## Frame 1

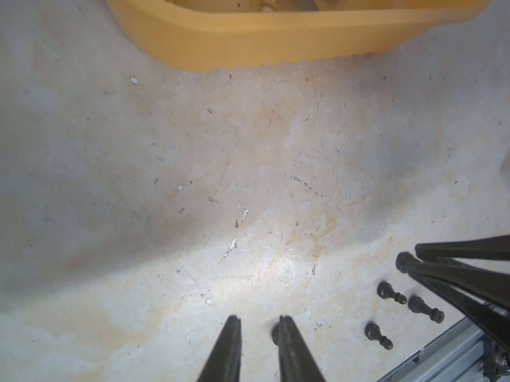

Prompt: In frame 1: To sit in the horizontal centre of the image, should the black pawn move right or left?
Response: left

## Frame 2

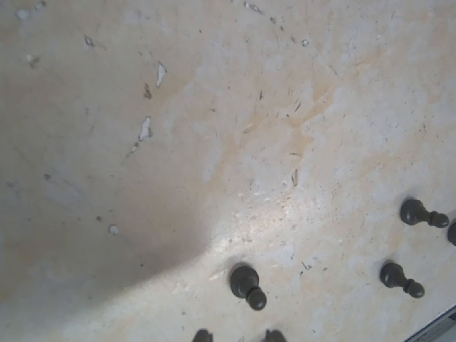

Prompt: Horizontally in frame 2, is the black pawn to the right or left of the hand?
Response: right

